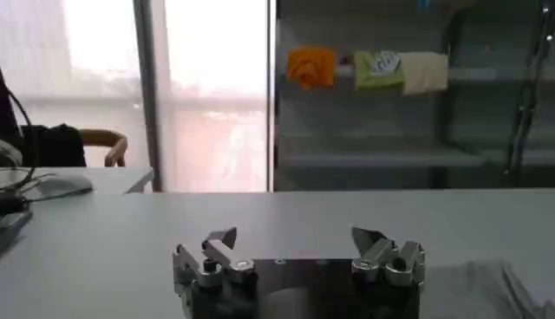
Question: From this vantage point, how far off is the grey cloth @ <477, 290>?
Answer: 33.5 cm.

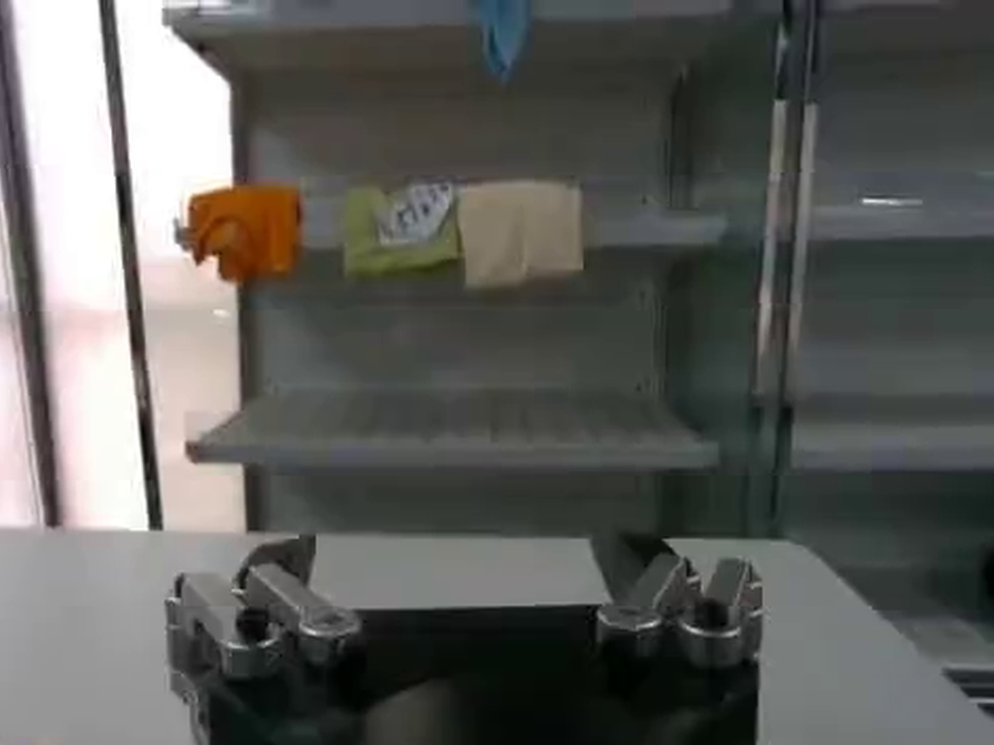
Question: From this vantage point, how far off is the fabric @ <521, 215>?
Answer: 109.7 cm.

